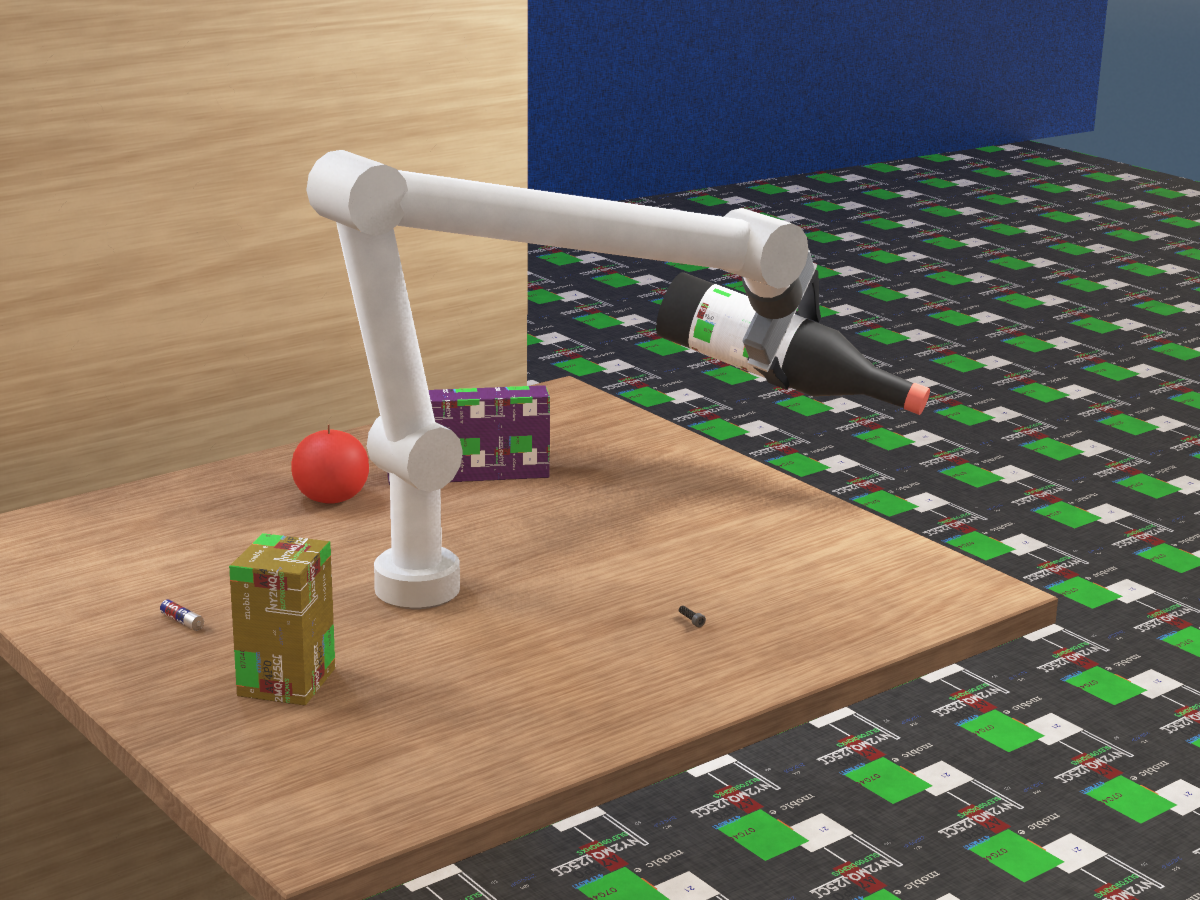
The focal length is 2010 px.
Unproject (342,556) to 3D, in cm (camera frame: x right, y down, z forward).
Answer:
(-25.7, 10.6, 200.6)

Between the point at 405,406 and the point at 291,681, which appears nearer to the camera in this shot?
the point at 291,681

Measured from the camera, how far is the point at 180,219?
88.12 inches

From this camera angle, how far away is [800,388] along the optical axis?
2160mm

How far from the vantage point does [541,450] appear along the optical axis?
2.191 m

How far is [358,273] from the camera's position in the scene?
5.795 ft

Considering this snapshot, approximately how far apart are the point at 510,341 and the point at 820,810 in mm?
848

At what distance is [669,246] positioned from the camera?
1.840m

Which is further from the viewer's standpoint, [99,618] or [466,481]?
[466,481]

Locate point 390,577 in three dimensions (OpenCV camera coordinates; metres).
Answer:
(-0.197, 0.120, 1.889)

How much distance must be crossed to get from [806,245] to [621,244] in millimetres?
185

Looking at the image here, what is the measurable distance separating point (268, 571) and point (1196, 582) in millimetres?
2376

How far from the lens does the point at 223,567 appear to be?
1.978m

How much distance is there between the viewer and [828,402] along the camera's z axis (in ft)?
14.687

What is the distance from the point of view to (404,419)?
183.5cm

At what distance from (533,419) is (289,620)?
0.548 metres

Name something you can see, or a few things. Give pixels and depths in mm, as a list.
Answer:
- battery (182,615): 1852 mm
- box (282,618): 1695 mm
